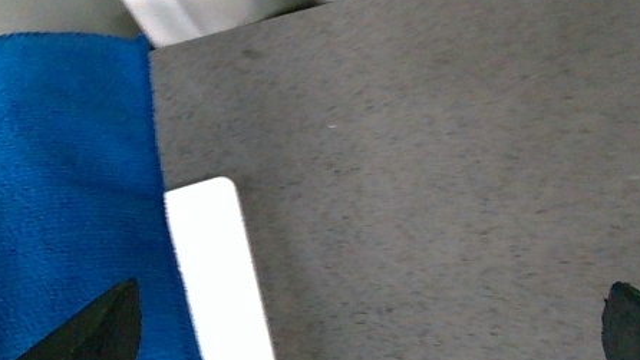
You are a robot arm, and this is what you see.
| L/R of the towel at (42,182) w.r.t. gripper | left |
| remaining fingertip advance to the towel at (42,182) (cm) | 13 |
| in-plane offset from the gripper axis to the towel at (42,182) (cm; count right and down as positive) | (-12, 5) |
